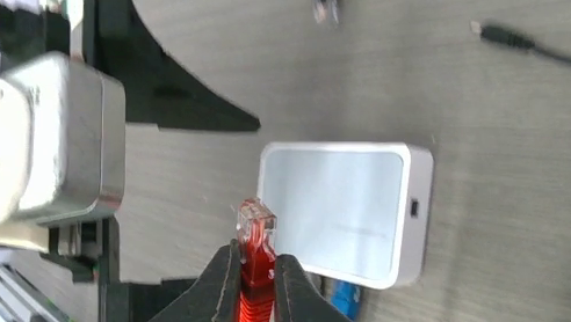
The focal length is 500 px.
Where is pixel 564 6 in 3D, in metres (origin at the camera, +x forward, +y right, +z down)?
(0.217, 0.116, -0.064)

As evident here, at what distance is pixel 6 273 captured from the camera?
73.0 centimetres

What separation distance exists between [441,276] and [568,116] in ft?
0.292

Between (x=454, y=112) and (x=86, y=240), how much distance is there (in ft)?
0.594

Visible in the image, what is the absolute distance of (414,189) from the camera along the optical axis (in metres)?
0.239

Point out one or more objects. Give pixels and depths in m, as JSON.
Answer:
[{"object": "red plug", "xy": [255, 236], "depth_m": 0.141}, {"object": "switch", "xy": [347, 210], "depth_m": 0.256}]

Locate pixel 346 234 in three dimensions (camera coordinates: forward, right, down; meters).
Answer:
(0.255, 0.031, 0.038)

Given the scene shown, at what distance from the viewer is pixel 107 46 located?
0.209m

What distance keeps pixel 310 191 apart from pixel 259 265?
136mm

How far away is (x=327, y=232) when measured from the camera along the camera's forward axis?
26.4 centimetres

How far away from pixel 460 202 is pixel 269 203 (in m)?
0.110

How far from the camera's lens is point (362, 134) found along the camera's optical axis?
0.933ft

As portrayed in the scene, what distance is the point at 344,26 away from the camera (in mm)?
303

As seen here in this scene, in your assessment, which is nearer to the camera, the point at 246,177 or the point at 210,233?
the point at 246,177

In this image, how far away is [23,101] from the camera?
4.96 inches

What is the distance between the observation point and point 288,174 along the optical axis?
0.953ft

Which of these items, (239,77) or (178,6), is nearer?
(239,77)
